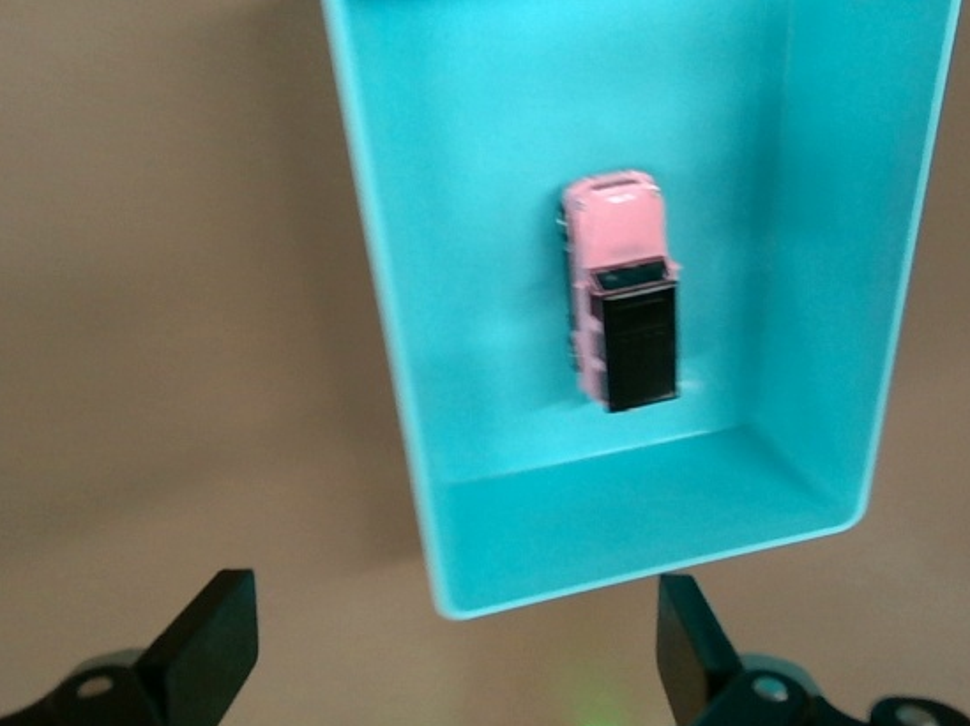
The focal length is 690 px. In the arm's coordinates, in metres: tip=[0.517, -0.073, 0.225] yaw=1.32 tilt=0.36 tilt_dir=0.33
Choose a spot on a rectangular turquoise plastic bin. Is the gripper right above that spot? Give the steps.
Rectangular turquoise plastic bin: pixel (755, 62)
Spot straight below the gripper: (413, 349)
Offset right in the picture ≈ 0.193 m
Offset up in the picture ≈ 0.109 m
Picture right, in the arm's axes = (cos(yaw), sin(yaw)) = (cos(1.32), sin(1.32)) = (0.248, 0.969)
Picture up, in the arm's axes = (-sin(yaw), cos(yaw)) = (-0.969, 0.248)
Move = offset right * picture right + offset up * picture up = 0.193 * (0.248, 0.969) + 0.109 * (-0.969, 0.248) = (-0.058, 0.214) m
Target = tip + move = (0.517, -0.073) + (-0.058, 0.214) = (0.459, 0.141) m
Length of the move = sqrt((-0.058)^2 + 0.214^2) = 0.222 m
Lined up (within 0.02 m)? 0.222 >= 0.02, so no
